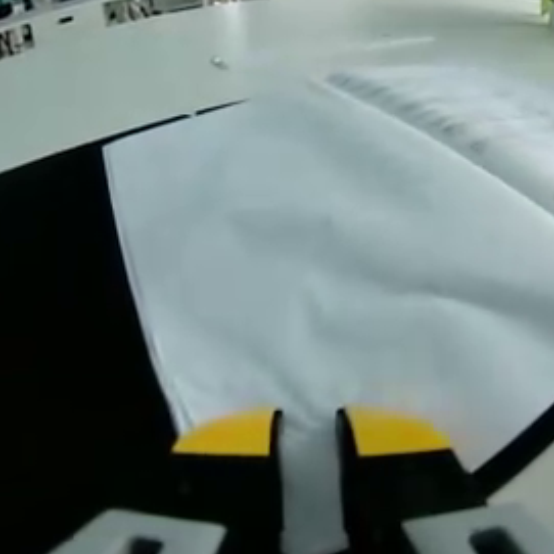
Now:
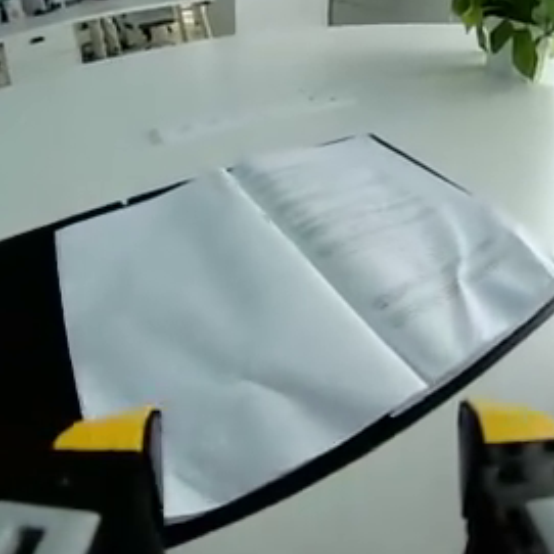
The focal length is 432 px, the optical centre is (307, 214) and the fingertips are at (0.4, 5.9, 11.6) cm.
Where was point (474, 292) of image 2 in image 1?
out of view
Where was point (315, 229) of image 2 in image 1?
[453, 128]
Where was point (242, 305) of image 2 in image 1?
[389, 202]
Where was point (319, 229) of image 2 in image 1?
[458, 128]
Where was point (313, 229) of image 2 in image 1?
[451, 128]
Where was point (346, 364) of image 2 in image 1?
[553, 269]
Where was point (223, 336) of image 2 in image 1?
[374, 238]
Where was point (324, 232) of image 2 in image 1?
[463, 130]
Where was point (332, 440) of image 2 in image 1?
out of view
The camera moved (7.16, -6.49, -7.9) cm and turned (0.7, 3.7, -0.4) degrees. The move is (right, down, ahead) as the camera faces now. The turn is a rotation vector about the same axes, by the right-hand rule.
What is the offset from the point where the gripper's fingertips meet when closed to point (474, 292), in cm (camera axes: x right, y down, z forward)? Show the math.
Match in image 1: out of view, so can't triangulate
Estimated depth: about 29.1 cm
Right of the camera: about 12.0 cm
Down from the camera: about 5.6 cm
Offset = (right, down, depth) - fingertips = (12.0, 5.6, 29.1) - (0.4, 5.9, 11.6) = (11.6, -0.3, 17.5) cm
Between the fingers? no
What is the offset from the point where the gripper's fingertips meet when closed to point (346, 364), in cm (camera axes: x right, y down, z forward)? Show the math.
Match in image 1: (553, 269)
Lens distortion: too large to triangulate
Estimated depth: about 24.4 cm
Right of the camera: about 2.3 cm
Down from the camera: about 8.9 cm
Offset = (right, down, depth) - fingertips = (2.3, 8.9, 24.4) - (0.4, 5.9, 11.6) = (1.9, 3.0, 12.8) cm
Between the fingers? no
